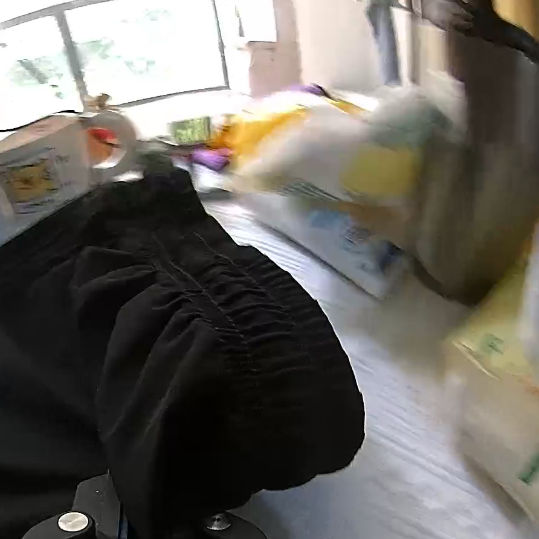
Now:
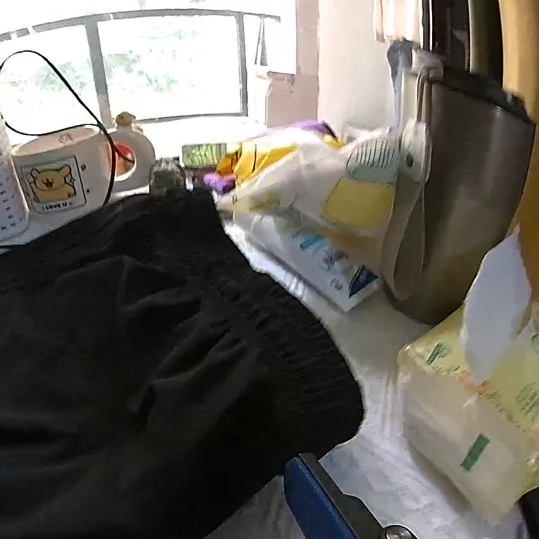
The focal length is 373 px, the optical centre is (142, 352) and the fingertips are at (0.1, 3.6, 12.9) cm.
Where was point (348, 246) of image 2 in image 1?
[371, 222]
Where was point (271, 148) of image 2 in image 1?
[271, 115]
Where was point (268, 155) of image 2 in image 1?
[269, 123]
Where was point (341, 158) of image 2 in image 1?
[359, 121]
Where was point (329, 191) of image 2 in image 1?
[348, 160]
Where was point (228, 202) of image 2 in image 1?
[226, 180]
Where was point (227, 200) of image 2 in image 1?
[225, 179]
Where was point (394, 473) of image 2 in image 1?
[446, 487]
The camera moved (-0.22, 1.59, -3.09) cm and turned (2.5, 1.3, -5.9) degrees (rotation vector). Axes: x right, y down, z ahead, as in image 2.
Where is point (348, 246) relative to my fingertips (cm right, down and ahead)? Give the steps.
Match in image 1: (371, 222)
Lens distortion: too large to triangulate
Estimated depth ≈ 22.0 cm
Right of the camera ≈ 14.1 cm
Down from the camera ≈ -7.3 cm
From the fingertips = (right, down, depth) − fingertips = (14.1, -7.3, 22.0) − (0.1, 3.6, 12.9) = (14.0, -10.9, 9.1) cm
Would the fingertips close on that exact spot? no
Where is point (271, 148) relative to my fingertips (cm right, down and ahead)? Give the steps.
Match in image 1: (271, 115)
Lens distortion: too large to triangulate
Estimated depth ≈ 25.1 cm
Right of the camera ≈ 10.2 cm
Down from the camera ≈ -16.2 cm
From the fingertips = (right, down, depth) − fingertips = (10.2, -16.2, 25.1) − (0.1, 3.6, 12.9) = (10.1, -19.8, 12.2) cm
Would the fingertips close on that exact spot? no
